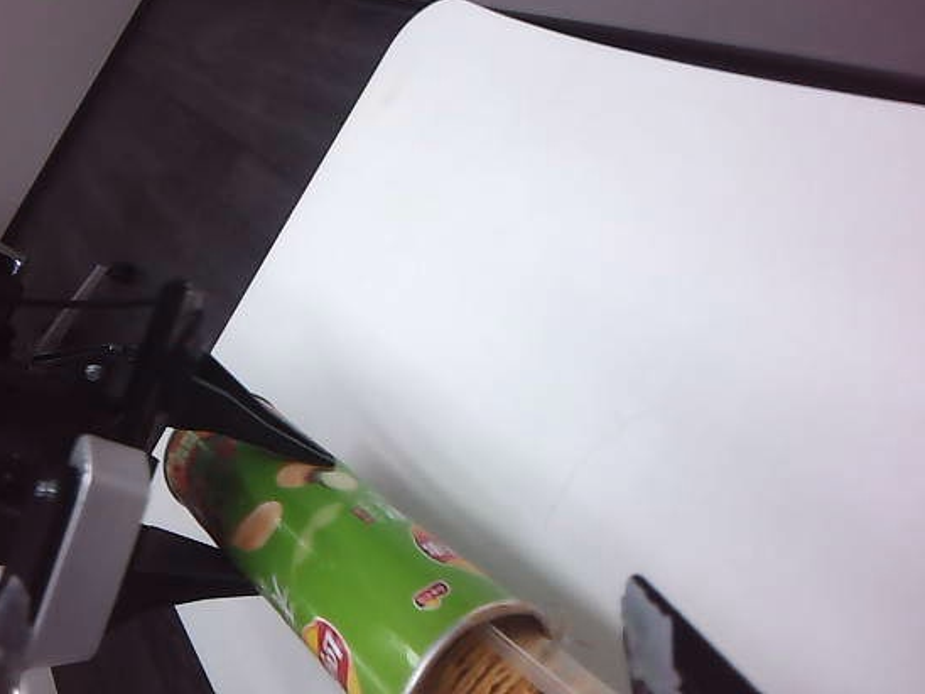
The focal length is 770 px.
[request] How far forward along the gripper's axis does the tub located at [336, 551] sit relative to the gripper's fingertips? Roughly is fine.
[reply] 12 cm
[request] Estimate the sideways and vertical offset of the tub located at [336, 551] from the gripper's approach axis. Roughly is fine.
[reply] 1 cm left and 14 cm down
